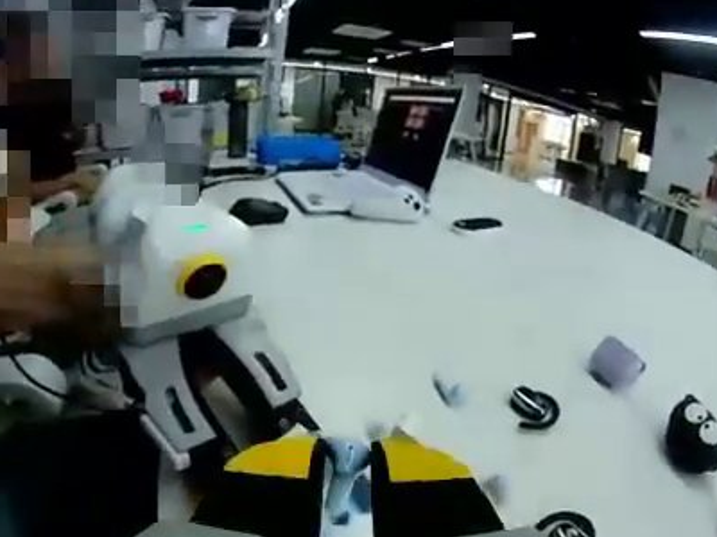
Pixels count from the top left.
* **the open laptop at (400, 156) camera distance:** 0.823 m.
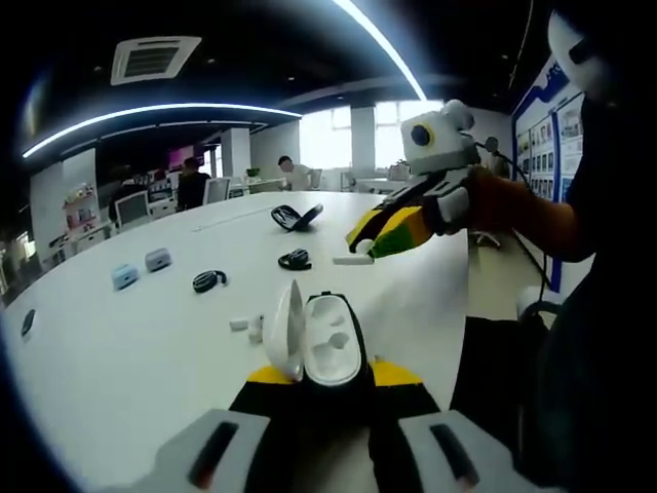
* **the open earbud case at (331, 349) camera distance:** 0.090 m.
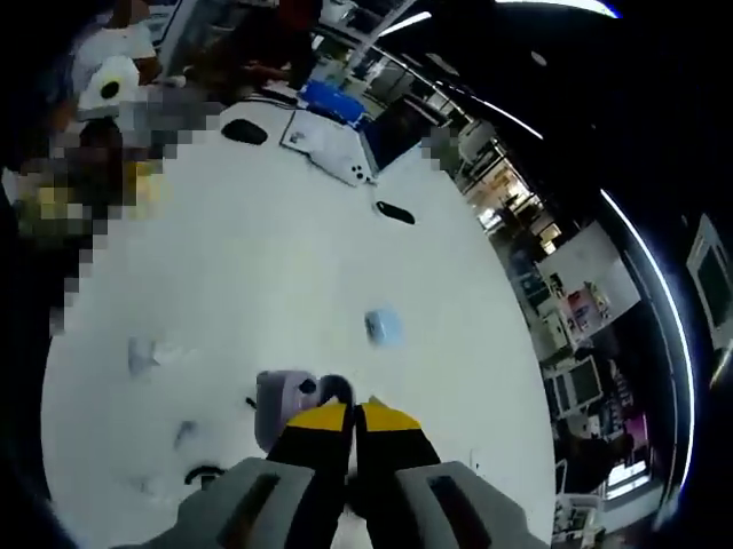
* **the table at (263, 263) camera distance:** 0.282 m.
